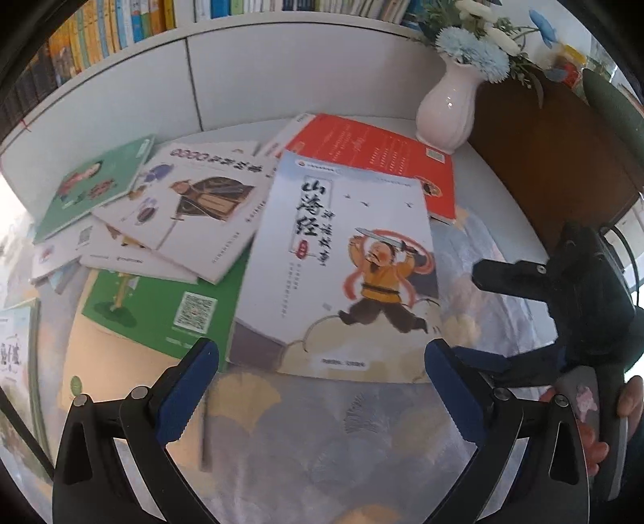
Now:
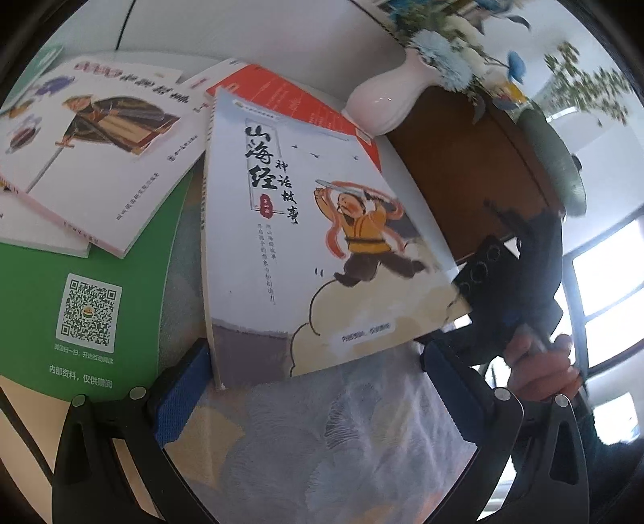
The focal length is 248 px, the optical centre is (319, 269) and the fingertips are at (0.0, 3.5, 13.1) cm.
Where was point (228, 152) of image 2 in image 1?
[281, 206]
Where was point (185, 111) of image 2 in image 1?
[259, 179]
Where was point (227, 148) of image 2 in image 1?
[281, 203]
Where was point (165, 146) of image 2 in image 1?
[244, 211]
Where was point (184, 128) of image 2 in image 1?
[258, 194]
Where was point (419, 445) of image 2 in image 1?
[452, 461]
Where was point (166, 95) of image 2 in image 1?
[245, 169]
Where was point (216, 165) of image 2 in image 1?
[268, 218]
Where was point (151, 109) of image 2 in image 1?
[234, 184]
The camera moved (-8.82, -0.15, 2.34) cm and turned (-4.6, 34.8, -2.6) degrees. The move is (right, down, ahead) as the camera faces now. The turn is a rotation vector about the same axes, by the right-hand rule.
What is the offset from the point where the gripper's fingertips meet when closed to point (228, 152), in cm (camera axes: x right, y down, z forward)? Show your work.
Match in image 1: (281, 206)
Lens distortion: too large to triangulate
Depth by eye ~ 14.9 cm
Right of the camera ~ -6.3 cm
Down from the camera ~ -8.1 cm
Offset = (right, down, depth) - fingertips = (-6.3, -8.1, 14.9) - (0.0, 3.5, 13.1) = (-6.3, -11.6, 1.8) cm
If I closed now, would that point be between the fingertips? no
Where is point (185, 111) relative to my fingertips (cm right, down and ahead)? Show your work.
Match in image 1: (259, 179)
Lens distortion: too large to triangulate
Depth by eye ~ 13.7 cm
Right of the camera ~ -9.9 cm
Down from the camera ~ -11.7 cm
Offset = (right, down, depth) - fingertips = (-9.9, -11.7, 13.7) - (0.0, 3.5, 13.1) = (-9.9, -15.2, 0.6) cm
If I closed now, would that point be between the fingertips? no
